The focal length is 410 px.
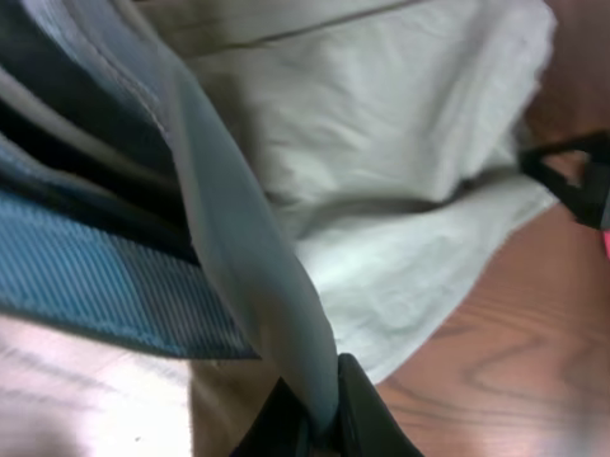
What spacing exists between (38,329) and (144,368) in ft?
0.221

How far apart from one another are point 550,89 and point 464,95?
5.16 inches

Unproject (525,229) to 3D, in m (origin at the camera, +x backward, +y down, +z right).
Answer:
(-0.395, 0.001, 0.217)

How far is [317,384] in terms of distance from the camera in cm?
7.9

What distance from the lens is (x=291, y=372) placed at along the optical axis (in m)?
0.080

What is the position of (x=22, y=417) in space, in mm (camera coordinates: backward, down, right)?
(-256, 115, -171)

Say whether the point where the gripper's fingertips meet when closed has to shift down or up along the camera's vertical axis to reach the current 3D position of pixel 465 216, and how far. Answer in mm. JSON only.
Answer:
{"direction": "up", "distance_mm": 44}

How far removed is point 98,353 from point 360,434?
0.842ft

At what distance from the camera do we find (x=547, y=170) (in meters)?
0.334

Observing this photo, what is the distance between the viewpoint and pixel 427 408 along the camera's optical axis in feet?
1.213

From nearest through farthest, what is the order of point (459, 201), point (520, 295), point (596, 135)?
point (596, 135), point (459, 201), point (520, 295)

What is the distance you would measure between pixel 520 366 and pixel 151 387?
0.348 m

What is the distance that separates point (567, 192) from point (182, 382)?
0.315 meters

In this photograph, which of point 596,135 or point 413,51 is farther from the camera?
point 413,51

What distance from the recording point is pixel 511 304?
15.60 inches

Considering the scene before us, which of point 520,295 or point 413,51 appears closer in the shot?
point 413,51

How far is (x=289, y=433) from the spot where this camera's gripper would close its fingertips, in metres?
0.036

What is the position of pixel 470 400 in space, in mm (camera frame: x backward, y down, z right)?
(-388, 166, 160)

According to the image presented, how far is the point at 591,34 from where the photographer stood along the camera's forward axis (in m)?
0.408

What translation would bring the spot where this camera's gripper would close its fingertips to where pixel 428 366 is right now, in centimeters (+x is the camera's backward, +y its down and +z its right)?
(-27.1, 9.0, 10.8)

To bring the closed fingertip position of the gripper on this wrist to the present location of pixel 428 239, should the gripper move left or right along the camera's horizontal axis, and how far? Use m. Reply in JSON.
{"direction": "right", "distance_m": 0.098}

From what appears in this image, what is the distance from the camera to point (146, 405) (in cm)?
28.1

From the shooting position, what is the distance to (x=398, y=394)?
35.6 centimetres

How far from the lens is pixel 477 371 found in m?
0.388

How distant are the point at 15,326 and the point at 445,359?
0.330m

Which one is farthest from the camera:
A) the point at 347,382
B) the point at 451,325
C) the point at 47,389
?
the point at 451,325
